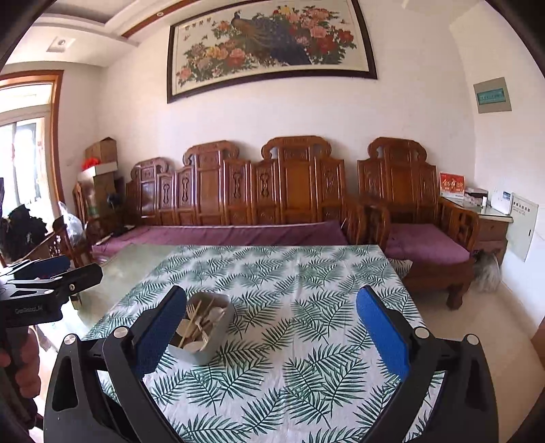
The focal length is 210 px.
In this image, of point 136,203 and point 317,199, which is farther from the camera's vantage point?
point 136,203

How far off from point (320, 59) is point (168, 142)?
4.950ft

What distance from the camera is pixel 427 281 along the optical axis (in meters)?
0.871

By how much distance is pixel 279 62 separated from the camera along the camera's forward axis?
126.8 centimetres

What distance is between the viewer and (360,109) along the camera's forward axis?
130.5 centimetres

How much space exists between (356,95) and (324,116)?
32.7 cm

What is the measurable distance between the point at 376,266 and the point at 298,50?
1647 mm

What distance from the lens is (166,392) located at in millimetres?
297

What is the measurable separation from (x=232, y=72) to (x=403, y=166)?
1558 millimetres

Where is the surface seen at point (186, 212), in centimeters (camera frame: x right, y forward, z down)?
(-73.2, 171.5, -15.3)

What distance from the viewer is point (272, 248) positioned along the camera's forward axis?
0.926 m

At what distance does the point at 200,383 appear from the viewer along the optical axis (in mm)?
332

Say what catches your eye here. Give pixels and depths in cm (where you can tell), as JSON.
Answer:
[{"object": "grey metal tray", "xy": [219, 332], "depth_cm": 44.8}, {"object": "side cabinet", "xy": [490, 225]}, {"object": "leaf-patterned tablecloth", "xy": [306, 306], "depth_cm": 56.0}]

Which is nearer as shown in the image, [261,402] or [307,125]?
[261,402]

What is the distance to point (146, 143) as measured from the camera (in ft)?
5.574

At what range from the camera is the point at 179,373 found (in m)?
0.352

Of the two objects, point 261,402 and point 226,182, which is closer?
point 261,402

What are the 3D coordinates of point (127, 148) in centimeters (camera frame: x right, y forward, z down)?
(-155.6, 174.9, -88.2)
